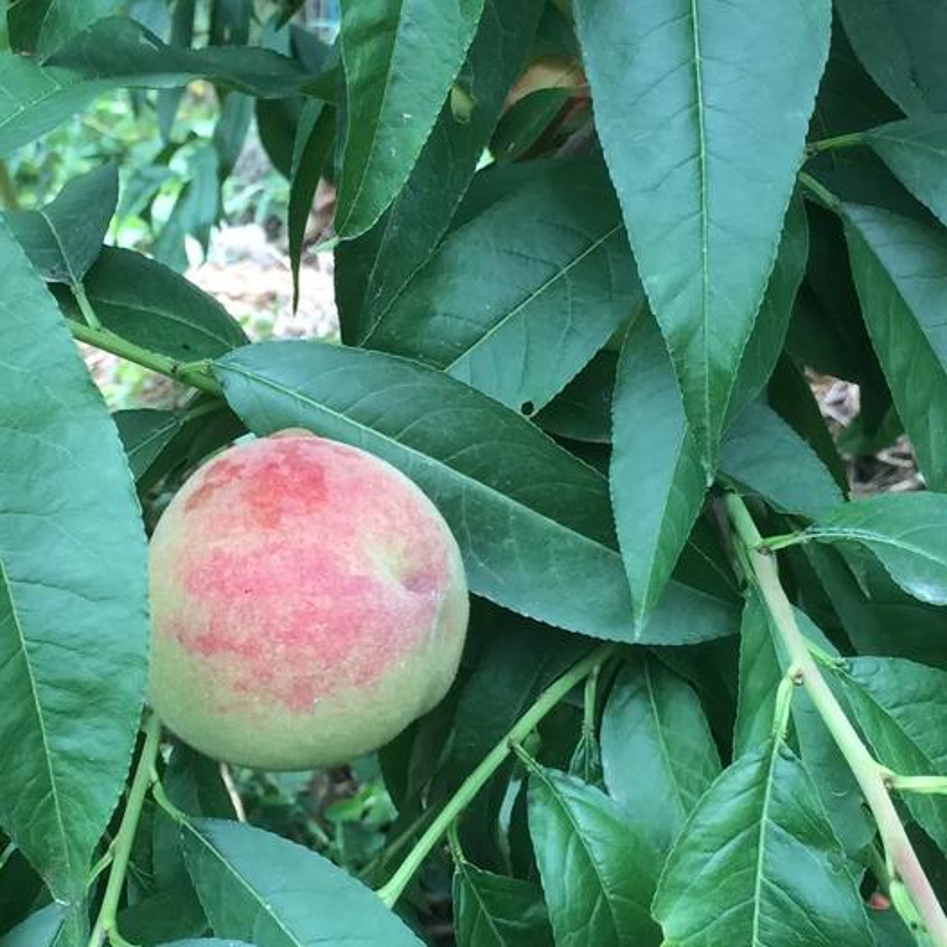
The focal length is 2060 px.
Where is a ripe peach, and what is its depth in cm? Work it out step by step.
Pixel: (300, 604)
Edges: (248, 764), (354, 448)
Apparent span = sqrt((354 - 248)^2 + (764 - 448)^2) = 333 px
True span: about 6.4 cm
Distance from the camera = focal length * true span / apparent span = 2060 * 6.4 / 333 = 39.6 cm
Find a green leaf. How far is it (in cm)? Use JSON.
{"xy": [681, 2], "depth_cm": 37.1}
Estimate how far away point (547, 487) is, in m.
0.416
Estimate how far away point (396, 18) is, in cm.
35.9
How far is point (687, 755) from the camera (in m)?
0.421
